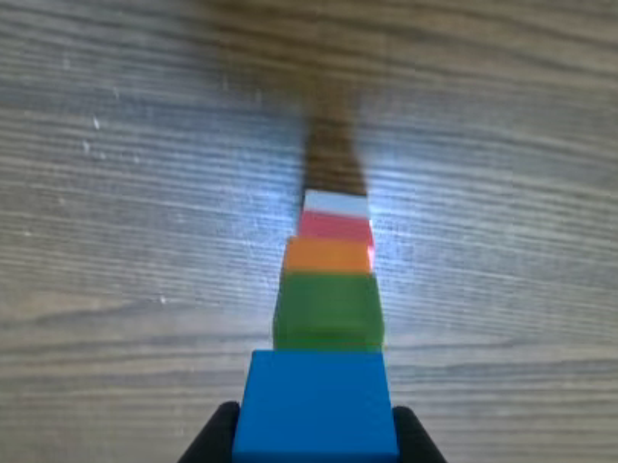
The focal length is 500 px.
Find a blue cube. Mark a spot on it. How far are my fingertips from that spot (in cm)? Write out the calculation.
Where the fingertips would meet: at (316, 434), depth ≈ 9.9 cm
Blue cube: at (315, 448), depth ≈ 7.6 cm
Forward = object depth − fingertip depth = 7.6 − 9.9 = -2.3 cm
Right of the fingertips ≈ 0.0 cm
Down from the fingertips ≈ -0.5 cm
Straight-line distance = √(forward² + right² + down²) = √((-2.3)² + 0.0² + (-0.5)²) = 2.4 cm
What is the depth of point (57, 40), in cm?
18.2
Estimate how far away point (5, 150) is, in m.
0.202
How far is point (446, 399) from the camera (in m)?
0.256
